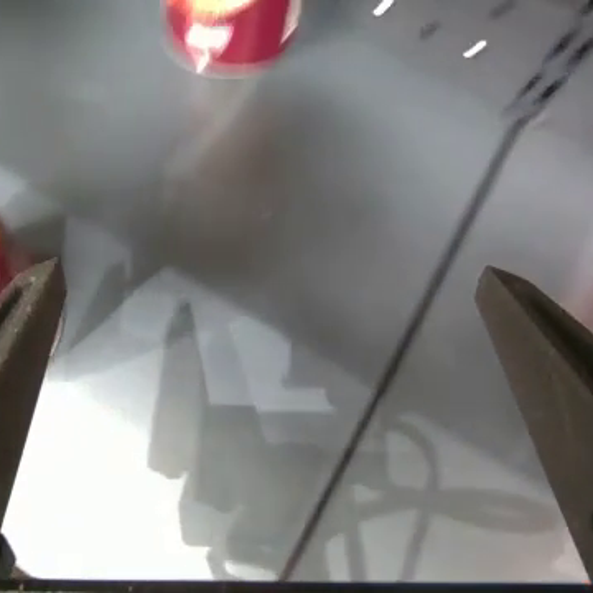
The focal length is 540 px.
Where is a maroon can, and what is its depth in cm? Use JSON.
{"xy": [229, 33], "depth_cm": 26.3}
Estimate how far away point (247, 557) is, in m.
0.204
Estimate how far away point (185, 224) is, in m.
0.258
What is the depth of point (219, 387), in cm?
23.0
